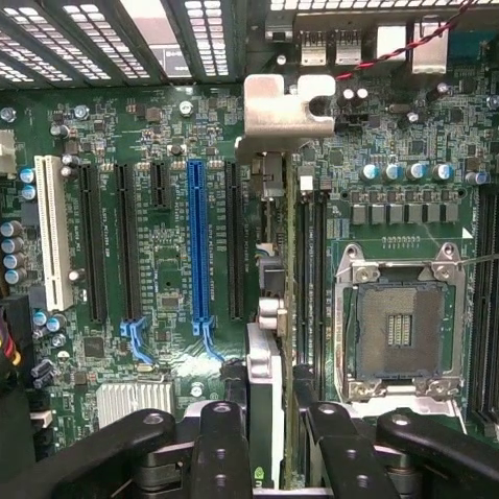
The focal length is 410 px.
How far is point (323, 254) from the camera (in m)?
0.234
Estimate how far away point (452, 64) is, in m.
0.222
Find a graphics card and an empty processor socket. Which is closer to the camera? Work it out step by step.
Graphics card: at (274, 312), depth ≈ 14.3 cm
Empty processor socket: at (399, 323), depth ≈ 24.1 cm
Compare the depths: 14.3 < 24.1
Answer: graphics card
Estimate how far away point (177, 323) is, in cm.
24.3
